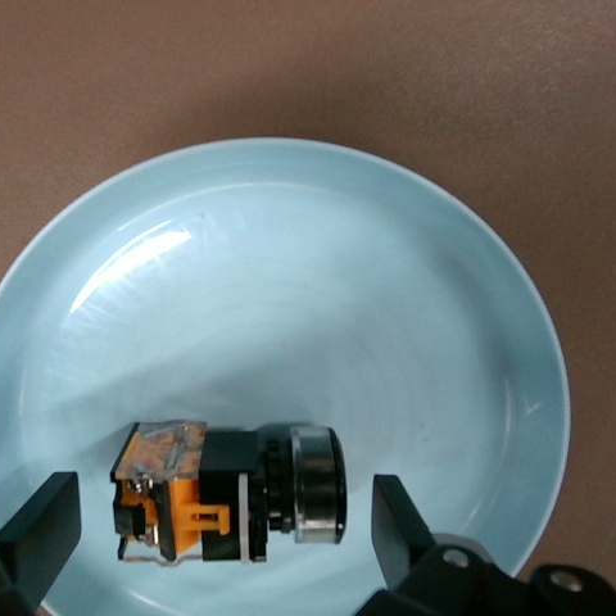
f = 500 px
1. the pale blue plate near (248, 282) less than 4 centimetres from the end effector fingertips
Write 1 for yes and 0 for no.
0
